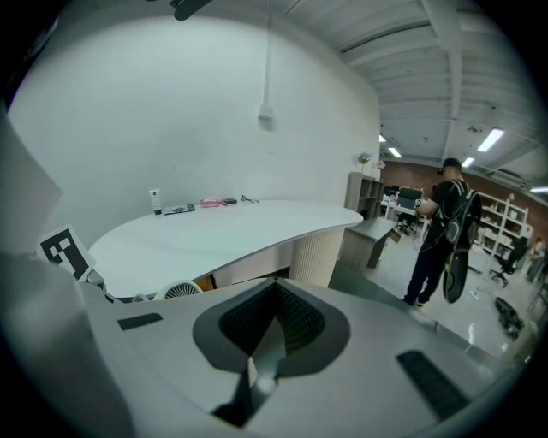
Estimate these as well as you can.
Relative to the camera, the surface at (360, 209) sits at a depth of 59.0 inches.
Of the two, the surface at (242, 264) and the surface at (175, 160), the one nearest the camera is the surface at (175, 160).
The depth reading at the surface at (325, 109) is 35.4 inches.
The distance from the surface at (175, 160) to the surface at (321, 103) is 46.6 inches.
